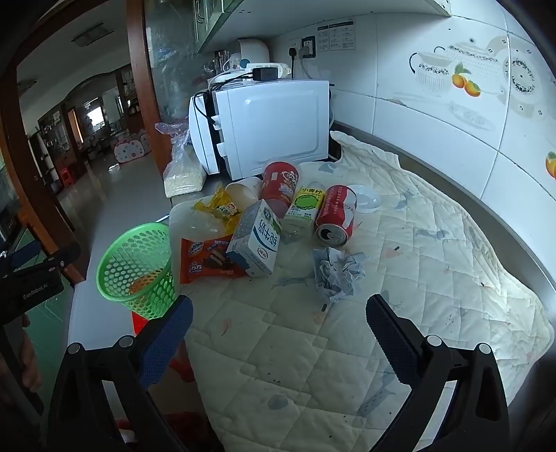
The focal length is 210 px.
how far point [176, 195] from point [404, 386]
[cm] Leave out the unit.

64.5

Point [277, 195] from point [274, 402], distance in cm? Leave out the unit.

33.4

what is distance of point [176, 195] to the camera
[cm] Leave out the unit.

54.4

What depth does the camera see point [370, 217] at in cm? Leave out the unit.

41.4

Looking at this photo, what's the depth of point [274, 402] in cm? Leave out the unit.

19.3

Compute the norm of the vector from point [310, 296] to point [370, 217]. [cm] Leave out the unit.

22.7

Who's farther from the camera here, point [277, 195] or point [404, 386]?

point [277, 195]

